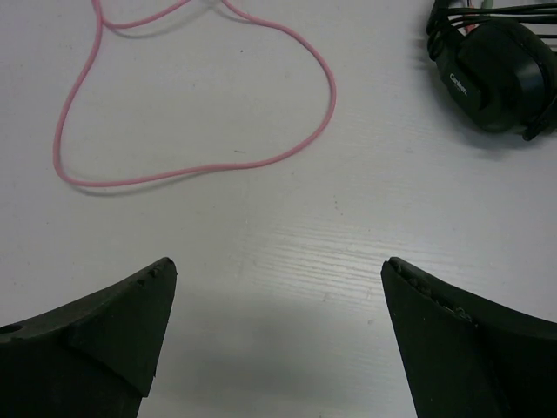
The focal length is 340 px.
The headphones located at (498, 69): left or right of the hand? right
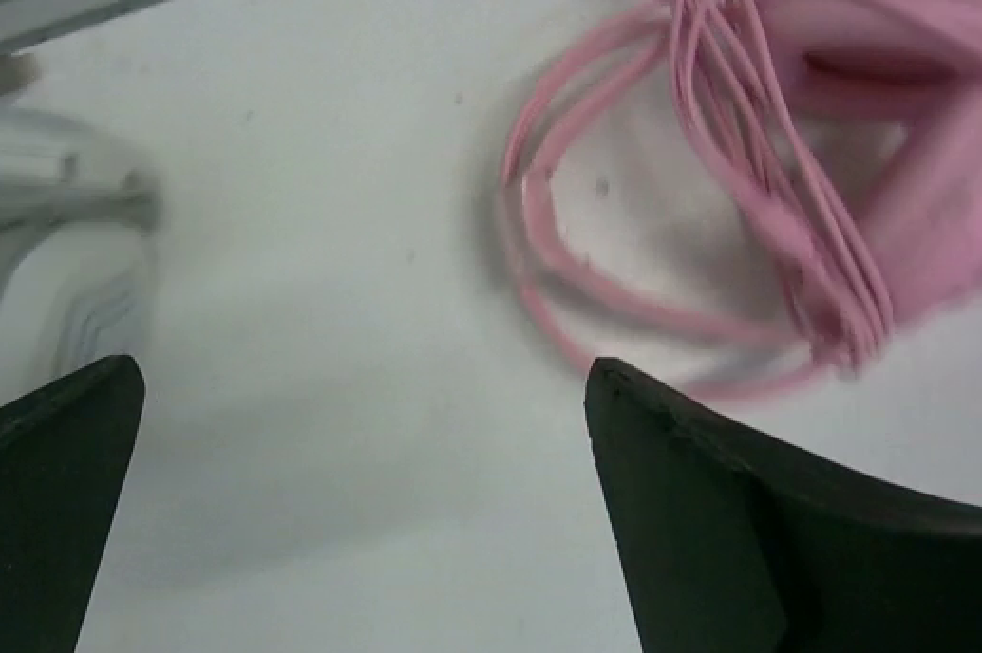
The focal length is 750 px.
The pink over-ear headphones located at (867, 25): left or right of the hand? right
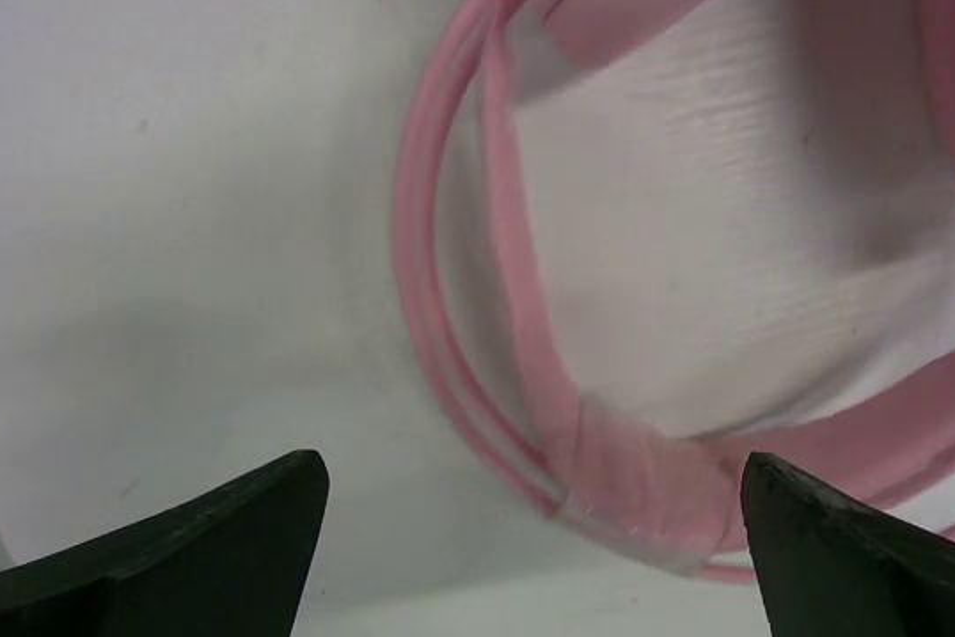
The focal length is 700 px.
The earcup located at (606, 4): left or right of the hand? right
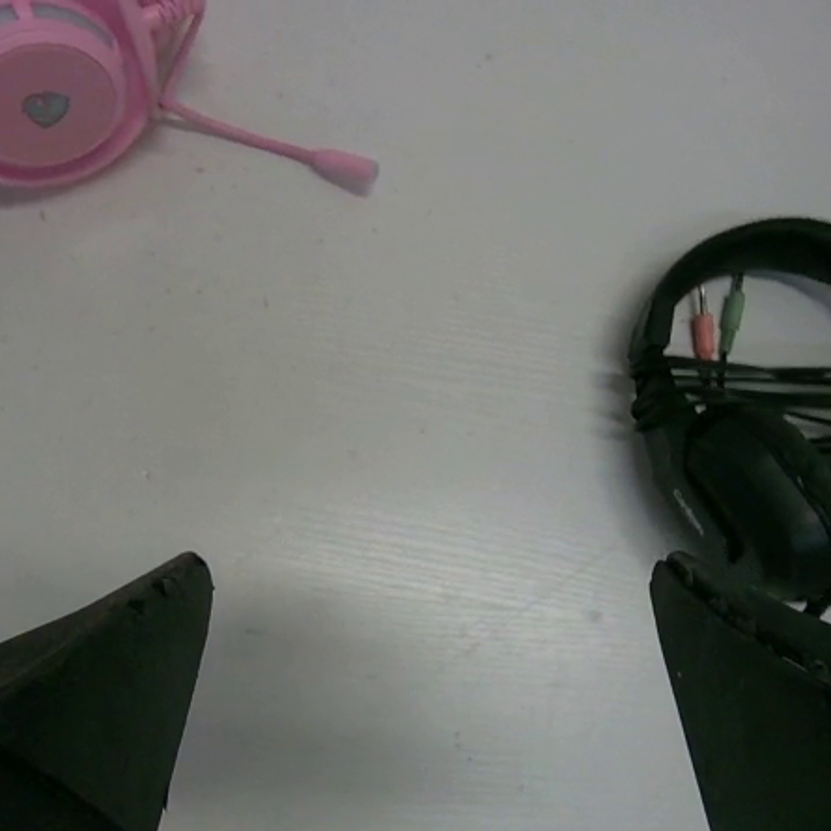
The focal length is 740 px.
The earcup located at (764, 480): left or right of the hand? right
